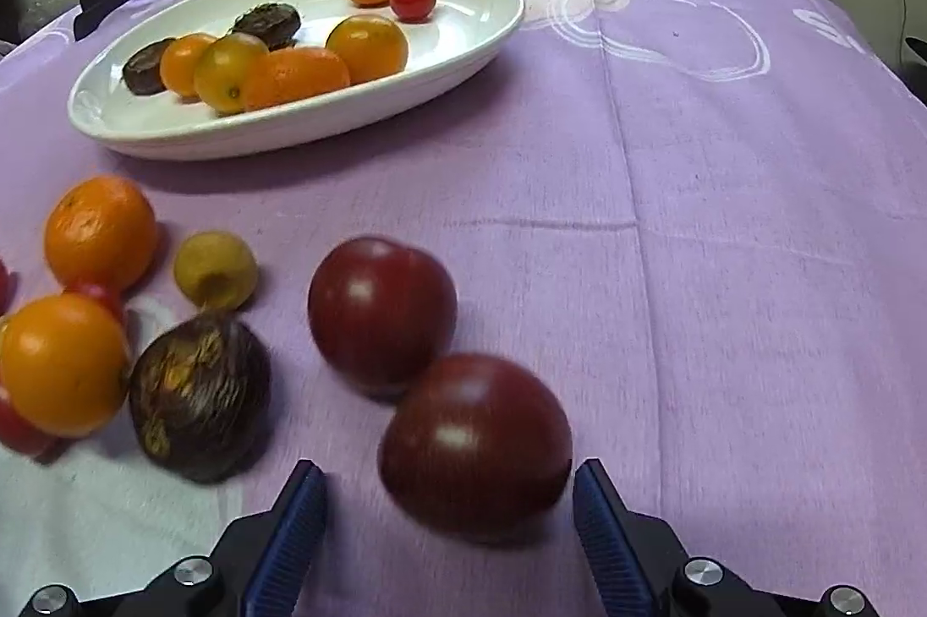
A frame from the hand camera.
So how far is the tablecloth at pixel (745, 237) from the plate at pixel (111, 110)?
31.6cm
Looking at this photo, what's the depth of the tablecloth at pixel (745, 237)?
16.9cm
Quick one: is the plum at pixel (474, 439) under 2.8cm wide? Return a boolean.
false
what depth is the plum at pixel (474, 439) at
9.7cm
